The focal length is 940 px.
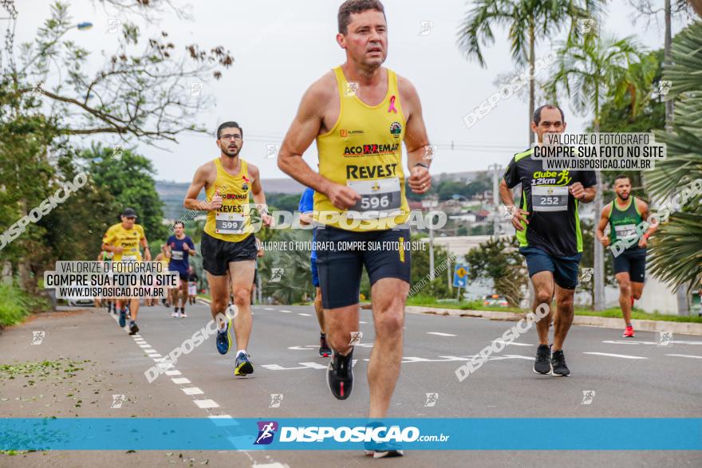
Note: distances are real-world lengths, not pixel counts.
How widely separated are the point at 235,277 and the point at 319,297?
1.73m

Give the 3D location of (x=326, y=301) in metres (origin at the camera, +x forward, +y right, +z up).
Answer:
(5.32, -0.14, -0.39)

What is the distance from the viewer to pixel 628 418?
6168mm

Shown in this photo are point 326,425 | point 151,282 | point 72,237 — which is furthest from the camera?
point 72,237

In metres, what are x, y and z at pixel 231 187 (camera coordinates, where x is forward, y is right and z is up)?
(10.22, -1.30, 0.51)

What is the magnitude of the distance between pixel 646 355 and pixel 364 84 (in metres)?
6.45

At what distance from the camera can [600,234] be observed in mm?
14180

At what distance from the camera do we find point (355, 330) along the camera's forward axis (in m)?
5.41

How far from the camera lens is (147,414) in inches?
284

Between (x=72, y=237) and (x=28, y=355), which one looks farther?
(x=72, y=237)

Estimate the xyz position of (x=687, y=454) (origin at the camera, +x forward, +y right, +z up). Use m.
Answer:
(4.93, 1.77, -1.17)

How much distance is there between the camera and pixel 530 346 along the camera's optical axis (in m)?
12.6

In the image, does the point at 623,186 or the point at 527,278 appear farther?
the point at 527,278

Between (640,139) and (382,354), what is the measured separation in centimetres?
1221

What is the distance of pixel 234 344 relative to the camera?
1458 cm

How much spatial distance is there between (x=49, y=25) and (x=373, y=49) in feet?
61.3

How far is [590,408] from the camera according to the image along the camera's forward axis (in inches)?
261

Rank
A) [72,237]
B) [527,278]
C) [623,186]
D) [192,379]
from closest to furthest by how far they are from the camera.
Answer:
[192,379], [623,186], [527,278], [72,237]

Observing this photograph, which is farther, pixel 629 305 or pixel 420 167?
pixel 629 305

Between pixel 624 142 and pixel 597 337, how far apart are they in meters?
8.76

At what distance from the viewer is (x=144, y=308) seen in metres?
40.7

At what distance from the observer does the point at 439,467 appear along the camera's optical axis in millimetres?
4902

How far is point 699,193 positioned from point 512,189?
4.99 meters
